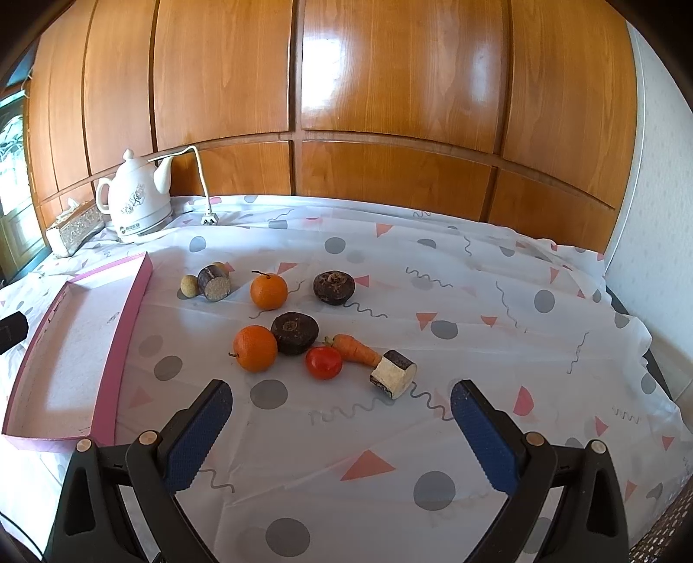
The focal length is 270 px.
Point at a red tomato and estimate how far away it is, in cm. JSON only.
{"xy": [324, 363], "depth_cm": 20.9}
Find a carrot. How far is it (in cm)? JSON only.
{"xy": [357, 350], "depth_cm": 22.8}
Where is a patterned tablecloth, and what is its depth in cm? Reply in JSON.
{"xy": [477, 347], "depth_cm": 24.8}
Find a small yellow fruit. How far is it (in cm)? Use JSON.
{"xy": [187, 286], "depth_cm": 27.5}
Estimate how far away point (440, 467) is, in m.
0.152
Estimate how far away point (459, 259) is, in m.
0.355
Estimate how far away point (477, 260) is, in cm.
35.9
